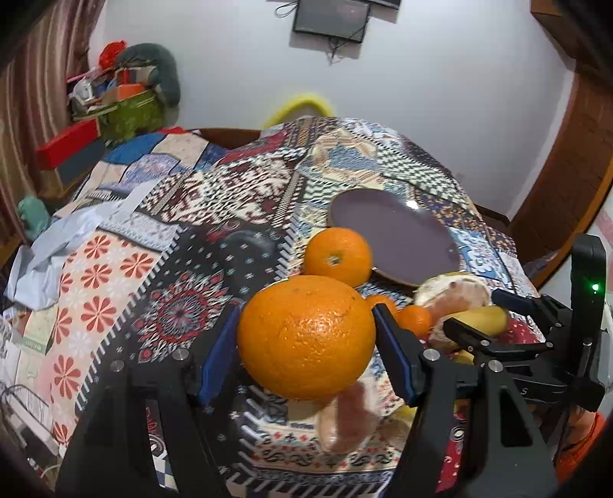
1. Pixel x=256, y=403 further away than pixel x=382, y=325?
yes
2. Estimate how far from the lens pixel x=408, y=359 is. Answer in mm.
71 millimetres
3. Would you say pixel x=444, y=229 or pixel x=313, y=369 is farther from the camera?
pixel x=444, y=229
4. Is the gap between the camera and pixel x=325, y=244 smaller than 140 millimetres?
no
5. the camera and pixel x=395, y=321 less than 70 millimetres apart?
no
6. Length of the straight line joining pixel x=325, y=244 and pixel x=313, y=369 in mm?
129 millimetres
